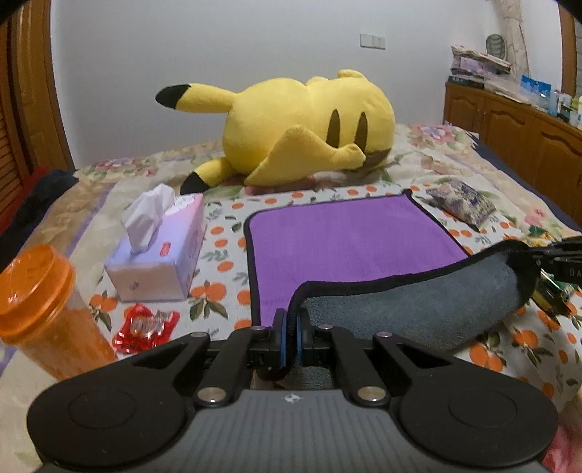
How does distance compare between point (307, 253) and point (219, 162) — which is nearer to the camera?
point (307, 253)

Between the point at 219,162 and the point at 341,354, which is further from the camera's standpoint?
the point at 219,162

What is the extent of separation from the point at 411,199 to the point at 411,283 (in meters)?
0.29

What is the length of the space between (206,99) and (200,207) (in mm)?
258

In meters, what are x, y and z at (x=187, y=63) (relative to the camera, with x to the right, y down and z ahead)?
(-0.582, -1.030, 1.141)

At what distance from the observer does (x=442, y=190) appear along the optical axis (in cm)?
41.9

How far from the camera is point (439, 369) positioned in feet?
0.21

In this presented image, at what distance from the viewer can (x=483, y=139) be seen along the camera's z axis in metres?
1.24

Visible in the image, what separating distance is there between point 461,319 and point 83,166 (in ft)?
6.50

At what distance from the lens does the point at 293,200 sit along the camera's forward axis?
17.86 inches

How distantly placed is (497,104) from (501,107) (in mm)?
38

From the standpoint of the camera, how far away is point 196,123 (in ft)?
4.50

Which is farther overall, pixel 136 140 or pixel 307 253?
pixel 136 140

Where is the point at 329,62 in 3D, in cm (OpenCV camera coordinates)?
(21.3, -109.6, 128.4)

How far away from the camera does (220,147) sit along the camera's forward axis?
0.77m

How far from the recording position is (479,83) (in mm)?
1122

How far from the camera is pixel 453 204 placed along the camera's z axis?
40.2 cm

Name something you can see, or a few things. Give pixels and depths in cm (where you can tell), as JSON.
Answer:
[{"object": "purple towel", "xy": [349, 240], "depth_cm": 35.1}, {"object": "orange cup", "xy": [40, 309]}, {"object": "red wrapper", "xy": [146, 326], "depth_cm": 23.7}, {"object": "grey underside", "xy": [411, 306], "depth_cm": 18.4}, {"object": "tissue box", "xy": [160, 247], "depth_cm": 26.1}, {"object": "yellow plush toy", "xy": [302, 127], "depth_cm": 41.5}]
